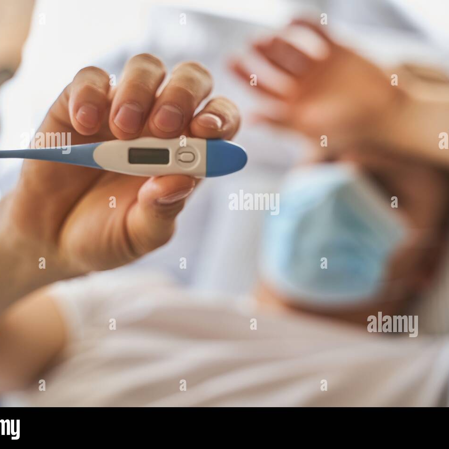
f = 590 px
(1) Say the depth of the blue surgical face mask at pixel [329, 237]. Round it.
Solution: It's 0.53 m away.
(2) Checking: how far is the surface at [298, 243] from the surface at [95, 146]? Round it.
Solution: That's roughly 0.31 m.
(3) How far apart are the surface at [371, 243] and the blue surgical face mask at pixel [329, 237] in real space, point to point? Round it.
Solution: Roughly 0.04 m.
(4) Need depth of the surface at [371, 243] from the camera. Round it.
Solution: Around 0.54 m.
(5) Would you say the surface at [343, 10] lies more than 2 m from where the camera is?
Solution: no
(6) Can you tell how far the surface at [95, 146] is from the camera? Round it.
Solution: Maybe 0.25 m.
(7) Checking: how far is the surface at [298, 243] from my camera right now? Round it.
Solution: It's 0.54 m away.
